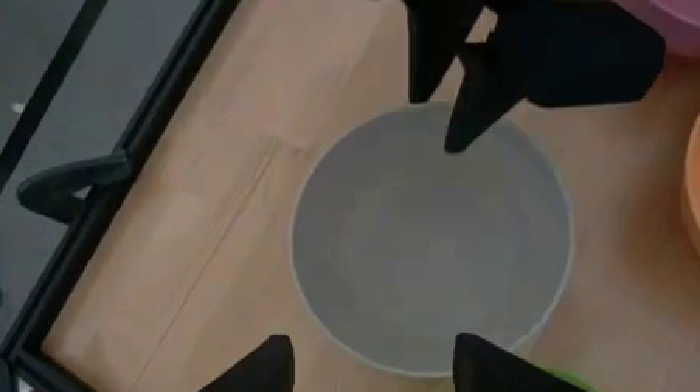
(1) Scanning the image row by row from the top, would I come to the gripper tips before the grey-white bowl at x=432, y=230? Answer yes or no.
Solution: No.
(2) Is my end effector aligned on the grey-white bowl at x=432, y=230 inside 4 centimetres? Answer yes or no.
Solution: No.
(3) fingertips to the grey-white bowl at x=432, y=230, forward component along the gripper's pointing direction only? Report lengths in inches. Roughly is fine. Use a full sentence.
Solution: The fingertips would draw level with the grey-white bowl at x=432, y=230 after a forward move of 10 inches.
